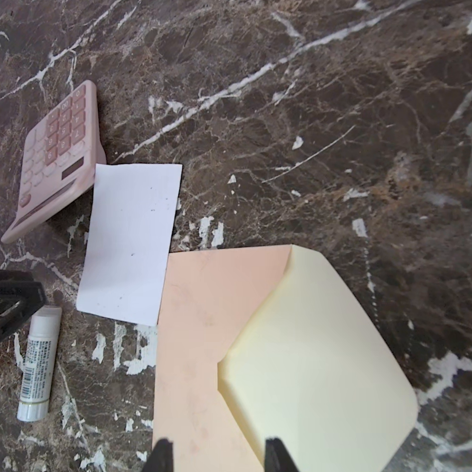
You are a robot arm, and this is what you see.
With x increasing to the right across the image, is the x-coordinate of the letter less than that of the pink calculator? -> No
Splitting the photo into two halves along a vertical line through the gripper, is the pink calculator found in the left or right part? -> Left
